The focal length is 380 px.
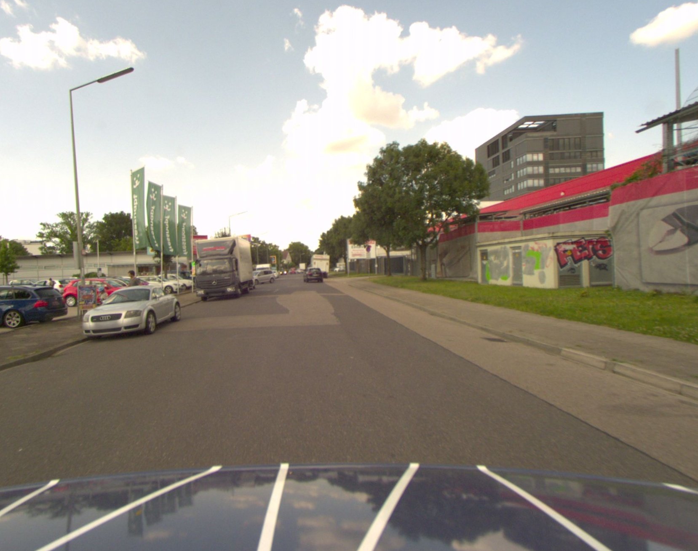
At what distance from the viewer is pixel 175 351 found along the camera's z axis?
313 inches

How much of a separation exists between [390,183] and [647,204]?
1451cm

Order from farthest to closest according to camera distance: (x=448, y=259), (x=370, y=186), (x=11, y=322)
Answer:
(x=448, y=259)
(x=370, y=186)
(x=11, y=322)

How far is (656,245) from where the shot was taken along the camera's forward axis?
48.9 feet

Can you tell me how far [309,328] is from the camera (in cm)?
1085

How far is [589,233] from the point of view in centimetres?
2266

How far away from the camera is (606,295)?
16690 mm

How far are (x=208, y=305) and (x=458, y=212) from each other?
56.5 feet

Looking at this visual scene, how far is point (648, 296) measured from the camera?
15396mm

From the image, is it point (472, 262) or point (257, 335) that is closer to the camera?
point (257, 335)

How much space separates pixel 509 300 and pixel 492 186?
1390cm

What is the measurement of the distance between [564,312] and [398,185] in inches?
665

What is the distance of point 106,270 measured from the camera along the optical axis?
167 feet

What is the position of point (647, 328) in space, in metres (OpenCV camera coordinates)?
(6.37, 1.16, 9.71)

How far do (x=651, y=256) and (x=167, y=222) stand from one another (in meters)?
24.4

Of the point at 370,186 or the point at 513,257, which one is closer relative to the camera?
the point at 513,257

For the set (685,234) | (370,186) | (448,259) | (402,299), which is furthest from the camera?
(448,259)

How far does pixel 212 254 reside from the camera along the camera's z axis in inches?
814

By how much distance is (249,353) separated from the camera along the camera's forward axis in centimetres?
746

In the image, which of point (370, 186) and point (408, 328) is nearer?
point (408, 328)

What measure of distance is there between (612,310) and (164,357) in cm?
1249

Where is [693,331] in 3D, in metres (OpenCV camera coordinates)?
(6.87, 1.15, 9.22)

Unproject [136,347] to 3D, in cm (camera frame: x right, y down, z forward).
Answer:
(-524, 175, 865)
